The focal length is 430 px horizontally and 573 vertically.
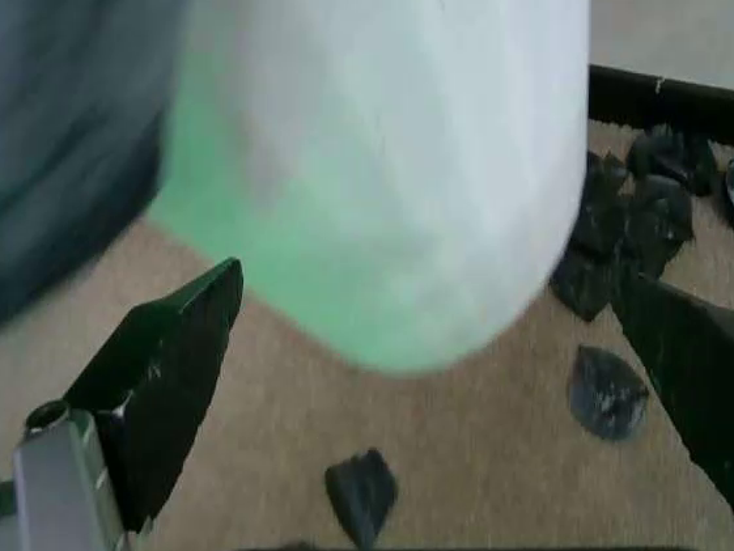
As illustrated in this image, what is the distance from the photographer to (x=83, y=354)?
48.1cm

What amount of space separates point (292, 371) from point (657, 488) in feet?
1.076

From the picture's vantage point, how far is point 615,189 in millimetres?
445

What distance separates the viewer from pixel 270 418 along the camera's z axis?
413mm

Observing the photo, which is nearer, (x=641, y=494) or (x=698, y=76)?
(x=641, y=494)

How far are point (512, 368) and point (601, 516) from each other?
0.113 metres

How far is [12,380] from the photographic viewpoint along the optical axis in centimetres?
47.8

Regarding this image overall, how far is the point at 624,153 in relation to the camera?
466 mm

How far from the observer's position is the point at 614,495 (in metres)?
0.332

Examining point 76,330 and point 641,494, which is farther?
point 76,330

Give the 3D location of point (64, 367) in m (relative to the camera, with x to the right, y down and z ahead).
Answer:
(-0.338, 0.077, 0.477)

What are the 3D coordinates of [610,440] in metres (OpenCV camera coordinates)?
(0.205, 0.104, 0.352)

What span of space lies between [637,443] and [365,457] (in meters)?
0.231

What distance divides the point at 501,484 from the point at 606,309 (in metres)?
0.165

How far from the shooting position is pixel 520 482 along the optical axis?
351 mm

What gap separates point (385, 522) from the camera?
0.354 m

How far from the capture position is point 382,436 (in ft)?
1.274

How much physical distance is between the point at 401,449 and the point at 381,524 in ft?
0.164

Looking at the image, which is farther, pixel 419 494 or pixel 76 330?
pixel 76 330

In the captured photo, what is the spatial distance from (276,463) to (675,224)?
429 millimetres

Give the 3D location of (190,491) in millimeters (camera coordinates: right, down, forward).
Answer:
(-162, 148, 393)
